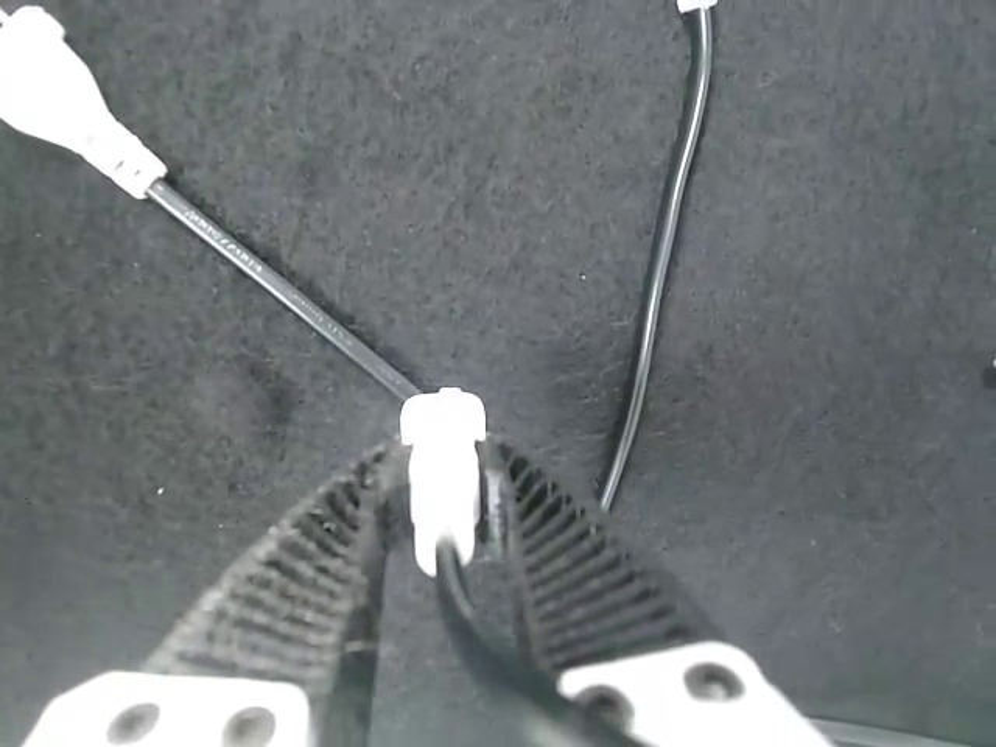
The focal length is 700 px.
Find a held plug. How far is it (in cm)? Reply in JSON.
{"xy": [444, 481], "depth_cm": 12.1}
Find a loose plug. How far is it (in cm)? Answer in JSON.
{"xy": [61, 94], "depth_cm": 15.0}
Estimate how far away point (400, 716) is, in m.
0.180
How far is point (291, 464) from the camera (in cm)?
16.9
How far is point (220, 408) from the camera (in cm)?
16.6
